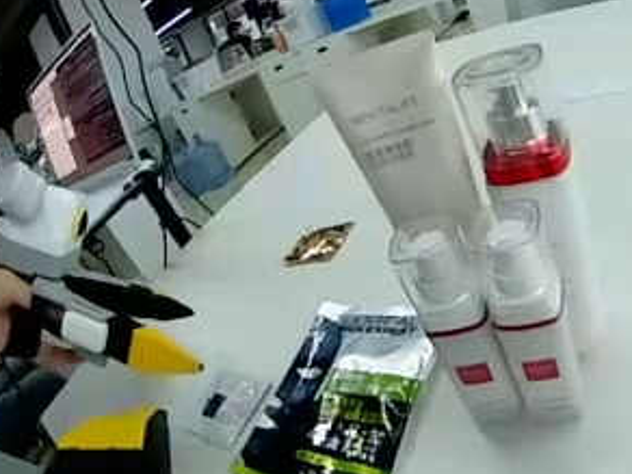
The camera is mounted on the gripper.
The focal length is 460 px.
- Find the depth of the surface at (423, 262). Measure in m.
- 0.167 m.
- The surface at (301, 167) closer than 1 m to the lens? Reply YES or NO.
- YES.
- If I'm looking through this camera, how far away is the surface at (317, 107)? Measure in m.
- 2.878 m.
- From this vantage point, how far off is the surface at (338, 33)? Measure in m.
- 2.557 m.
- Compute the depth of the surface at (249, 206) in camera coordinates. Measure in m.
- 0.689 m.
